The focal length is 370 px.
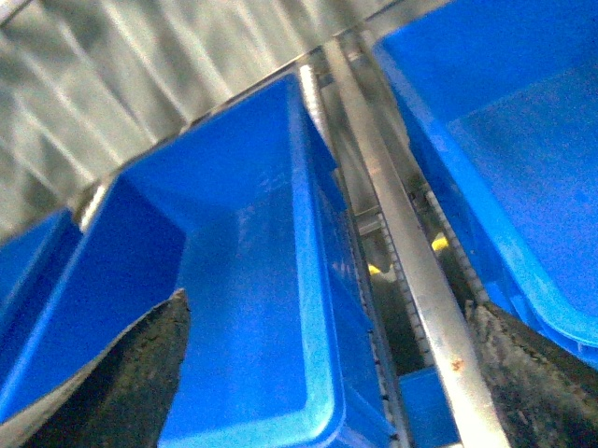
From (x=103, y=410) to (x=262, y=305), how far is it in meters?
0.473

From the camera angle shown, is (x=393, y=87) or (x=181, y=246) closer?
(x=393, y=87)

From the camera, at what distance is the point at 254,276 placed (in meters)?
0.575

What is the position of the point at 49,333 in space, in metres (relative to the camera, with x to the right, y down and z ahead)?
(-0.285, 0.121, 0.422)

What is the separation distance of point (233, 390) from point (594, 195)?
47.3cm

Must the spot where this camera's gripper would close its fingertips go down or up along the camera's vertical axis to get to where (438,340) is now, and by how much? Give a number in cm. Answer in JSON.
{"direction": "down", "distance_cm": 8.1}

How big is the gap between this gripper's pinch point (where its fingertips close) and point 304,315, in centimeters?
15.9

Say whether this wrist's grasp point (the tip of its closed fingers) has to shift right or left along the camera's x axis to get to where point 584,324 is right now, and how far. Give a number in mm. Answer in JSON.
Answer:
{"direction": "right", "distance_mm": 125}

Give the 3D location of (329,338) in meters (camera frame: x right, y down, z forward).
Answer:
(0.020, 0.070, 0.237)

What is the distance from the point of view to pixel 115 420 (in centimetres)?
6.8

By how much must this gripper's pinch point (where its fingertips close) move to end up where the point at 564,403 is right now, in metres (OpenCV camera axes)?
(0.042, 0.010, -0.031)

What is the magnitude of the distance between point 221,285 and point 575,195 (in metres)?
0.488

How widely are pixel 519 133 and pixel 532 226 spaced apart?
0.536 feet

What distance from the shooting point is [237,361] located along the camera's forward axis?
483mm

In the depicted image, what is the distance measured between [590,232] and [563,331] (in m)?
0.280

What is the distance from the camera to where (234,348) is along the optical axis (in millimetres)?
500

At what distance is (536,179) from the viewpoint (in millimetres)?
453

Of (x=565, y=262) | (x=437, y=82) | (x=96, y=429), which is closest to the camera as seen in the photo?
(x=96, y=429)

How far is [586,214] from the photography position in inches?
15.68

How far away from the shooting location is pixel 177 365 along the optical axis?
9.1 centimetres

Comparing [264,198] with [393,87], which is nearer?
[393,87]

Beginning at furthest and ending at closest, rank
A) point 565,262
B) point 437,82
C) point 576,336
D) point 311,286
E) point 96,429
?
point 437,82, point 565,262, point 311,286, point 576,336, point 96,429

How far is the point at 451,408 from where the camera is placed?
0.957ft

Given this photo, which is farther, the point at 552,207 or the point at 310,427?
the point at 552,207

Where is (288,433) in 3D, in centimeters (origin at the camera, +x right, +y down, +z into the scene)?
(-0.6, 11.4, 20.5)

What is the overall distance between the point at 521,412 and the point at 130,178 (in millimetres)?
676

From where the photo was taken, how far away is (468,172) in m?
0.274
